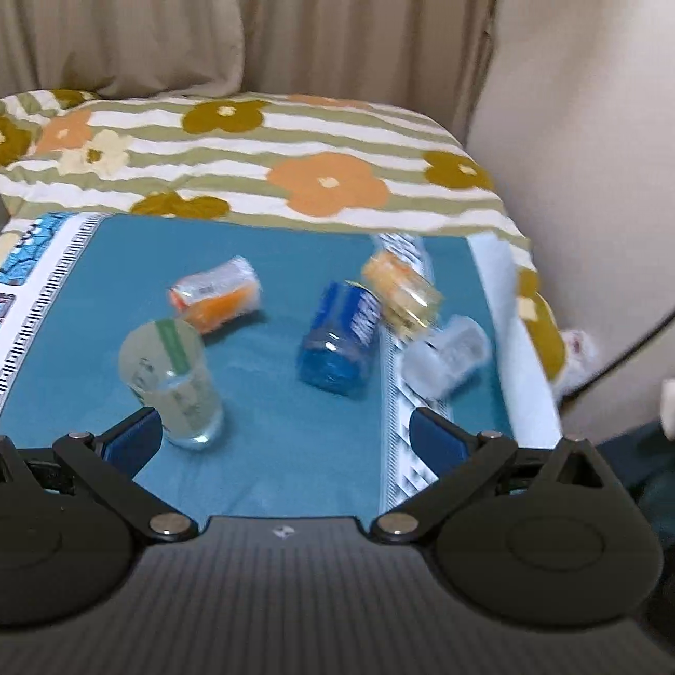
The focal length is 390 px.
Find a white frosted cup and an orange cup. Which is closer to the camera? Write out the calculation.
White frosted cup: pixel (446, 359), depth ≈ 32.5 cm
Orange cup: pixel (220, 299), depth ≈ 36.9 cm
Comparison: 32.5 < 36.9
Closer: white frosted cup
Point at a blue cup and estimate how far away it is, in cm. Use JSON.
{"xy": [342, 338], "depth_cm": 33.3}
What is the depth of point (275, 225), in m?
0.802
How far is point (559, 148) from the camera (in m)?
0.770
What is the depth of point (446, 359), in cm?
32.5
